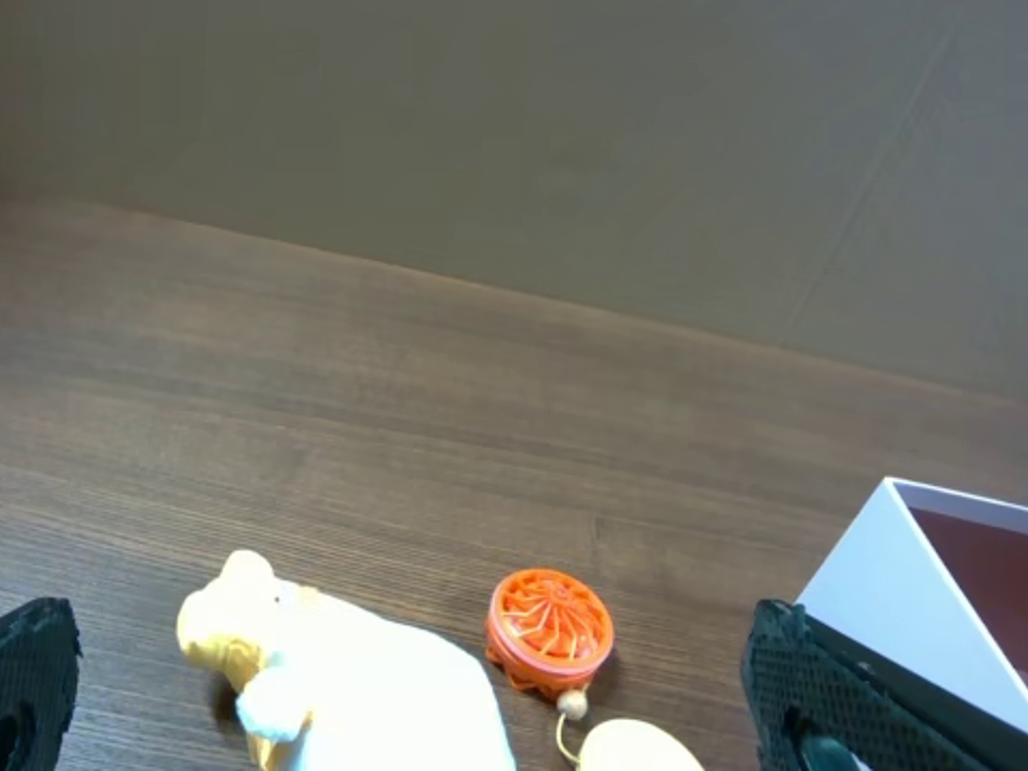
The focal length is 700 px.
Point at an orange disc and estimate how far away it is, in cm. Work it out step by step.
Location: (549, 624)
Edges: (489, 615), (608, 650)
Span in pixels = √((608 - 489)² + (650 - 615)²) = 124 px
Actual span ≈ 5.0 cm
Depth = focal length · actual span / span in pixels = 700 · 5.0 / 124 = 28.2 cm
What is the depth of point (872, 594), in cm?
28.2
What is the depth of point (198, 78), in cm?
56.8
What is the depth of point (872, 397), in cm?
56.7
